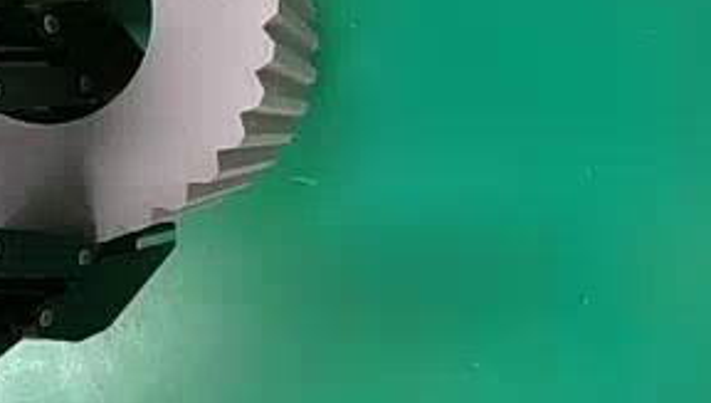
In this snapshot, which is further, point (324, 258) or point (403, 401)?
point (403, 401)

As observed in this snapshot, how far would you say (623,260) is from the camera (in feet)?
0.969

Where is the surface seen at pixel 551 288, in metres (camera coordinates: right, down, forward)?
(0.110, 0.048, 0.294)

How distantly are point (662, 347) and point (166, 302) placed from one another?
28.6 centimetres

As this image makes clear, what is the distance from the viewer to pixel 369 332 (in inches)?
11.33

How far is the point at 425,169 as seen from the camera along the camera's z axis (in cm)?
26.8

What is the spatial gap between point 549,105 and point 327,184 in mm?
121

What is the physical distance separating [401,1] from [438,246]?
124 mm

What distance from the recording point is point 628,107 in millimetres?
271

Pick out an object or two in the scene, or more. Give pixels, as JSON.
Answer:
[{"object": "toothed ring", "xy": [201, 28]}]

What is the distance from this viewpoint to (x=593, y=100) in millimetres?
268

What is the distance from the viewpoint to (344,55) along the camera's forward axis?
25.0 cm

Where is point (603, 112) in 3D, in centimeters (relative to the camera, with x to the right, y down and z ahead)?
(13.1, -4.7, 27.0)

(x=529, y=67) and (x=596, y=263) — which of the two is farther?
(x=596, y=263)

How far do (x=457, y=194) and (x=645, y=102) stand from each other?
11.2cm

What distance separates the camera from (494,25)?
253 millimetres

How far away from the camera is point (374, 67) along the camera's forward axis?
0.829 ft

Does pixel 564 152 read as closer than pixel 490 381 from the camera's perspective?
Yes
